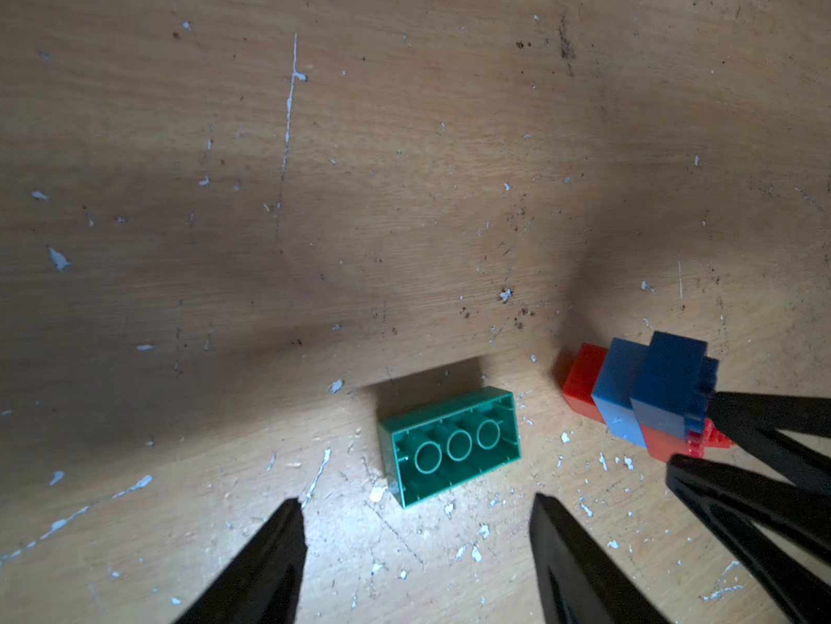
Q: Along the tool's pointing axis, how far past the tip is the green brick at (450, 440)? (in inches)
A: In the gripper's forward direction, the gap from the tips to the green brick at (450, 440) measures 2.3in.
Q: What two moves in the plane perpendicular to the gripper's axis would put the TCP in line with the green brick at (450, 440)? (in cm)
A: In gripper coordinates, pointing the fingers straight at the green brick at (450, 440) calls for a shift of 1.8cm right and 3.5cm down.
